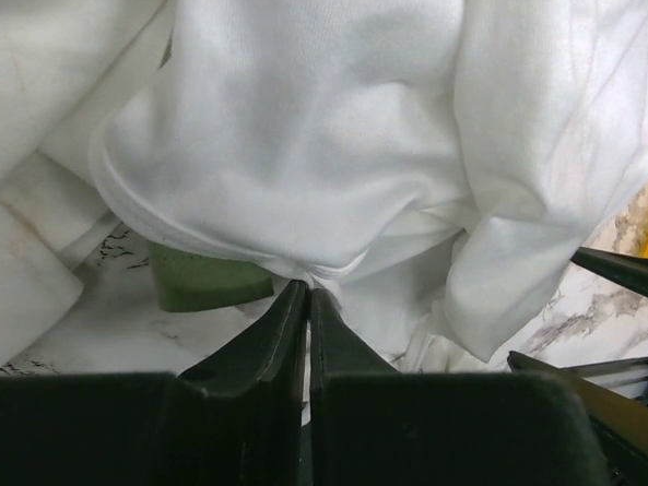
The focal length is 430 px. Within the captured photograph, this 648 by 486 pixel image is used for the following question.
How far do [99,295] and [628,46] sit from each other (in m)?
0.188

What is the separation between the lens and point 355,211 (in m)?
0.123

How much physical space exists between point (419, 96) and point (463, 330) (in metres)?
0.098

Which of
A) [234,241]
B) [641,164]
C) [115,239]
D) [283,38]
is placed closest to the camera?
[283,38]

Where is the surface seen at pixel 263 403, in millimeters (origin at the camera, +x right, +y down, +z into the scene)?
(-9, 25, 67)

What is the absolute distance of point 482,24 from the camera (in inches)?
3.50

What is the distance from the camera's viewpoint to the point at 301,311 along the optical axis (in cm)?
12.6

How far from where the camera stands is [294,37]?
0.279 feet

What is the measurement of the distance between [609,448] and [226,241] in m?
0.152

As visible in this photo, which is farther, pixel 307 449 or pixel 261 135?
pixel 307 449

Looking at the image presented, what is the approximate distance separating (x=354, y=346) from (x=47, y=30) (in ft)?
0.285

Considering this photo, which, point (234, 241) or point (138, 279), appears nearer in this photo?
point (234, 241)

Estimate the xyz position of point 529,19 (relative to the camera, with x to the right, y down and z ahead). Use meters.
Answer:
(0.041, -0.045, 0.085)

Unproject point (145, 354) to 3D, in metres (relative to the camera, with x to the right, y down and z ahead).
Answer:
(-0.064, 0.040, 0.153)

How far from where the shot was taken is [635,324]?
1.414ft

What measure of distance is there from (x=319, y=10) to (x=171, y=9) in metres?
0.034

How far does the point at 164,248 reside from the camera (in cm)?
12.3

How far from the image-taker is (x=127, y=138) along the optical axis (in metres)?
0.091

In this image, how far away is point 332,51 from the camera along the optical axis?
0.088 meters

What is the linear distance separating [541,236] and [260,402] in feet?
0.382

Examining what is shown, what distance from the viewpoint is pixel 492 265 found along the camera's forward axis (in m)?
0.152

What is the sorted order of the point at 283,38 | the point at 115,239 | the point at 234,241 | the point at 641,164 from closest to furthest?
1. the point at 283,38
2. the point at 234,241
3. the point at 115,239
4. the point at 641,164

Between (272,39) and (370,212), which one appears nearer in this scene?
(272,39)
